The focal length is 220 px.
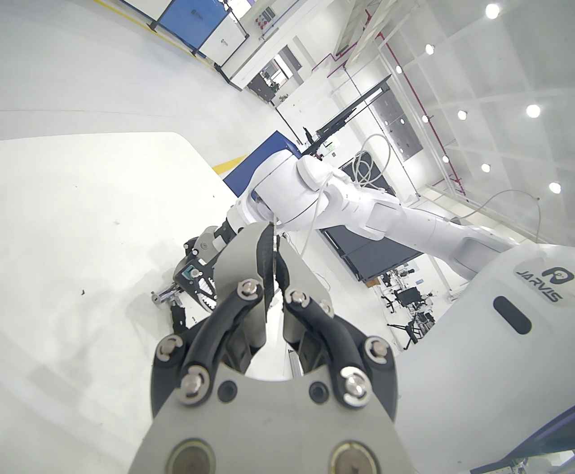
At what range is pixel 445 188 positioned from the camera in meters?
6.198

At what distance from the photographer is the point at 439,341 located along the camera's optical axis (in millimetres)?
373

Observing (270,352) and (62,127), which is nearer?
(270,352)

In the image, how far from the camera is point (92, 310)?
0.255 meters

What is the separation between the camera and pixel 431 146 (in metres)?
5.809

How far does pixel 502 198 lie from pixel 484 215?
2.412 ft

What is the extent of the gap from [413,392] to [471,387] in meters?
0.092

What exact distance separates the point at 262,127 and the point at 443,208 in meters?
5.543

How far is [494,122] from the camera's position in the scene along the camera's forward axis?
3780 millimetres

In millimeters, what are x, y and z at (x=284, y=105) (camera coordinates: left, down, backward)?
(-291, -4052, -6319)

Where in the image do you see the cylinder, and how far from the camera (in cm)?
(160, 296), 33.2 cm

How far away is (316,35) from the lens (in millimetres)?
5505

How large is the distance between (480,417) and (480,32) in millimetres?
5242

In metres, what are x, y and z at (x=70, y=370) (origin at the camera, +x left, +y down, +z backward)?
(0.214, 0.136, -0.206)

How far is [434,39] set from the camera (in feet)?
12.218

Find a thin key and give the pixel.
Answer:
[275, 246]

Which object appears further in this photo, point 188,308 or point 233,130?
point 233,130

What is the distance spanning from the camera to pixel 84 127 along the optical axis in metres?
1.174

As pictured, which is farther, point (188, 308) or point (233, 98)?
point (233, 98)
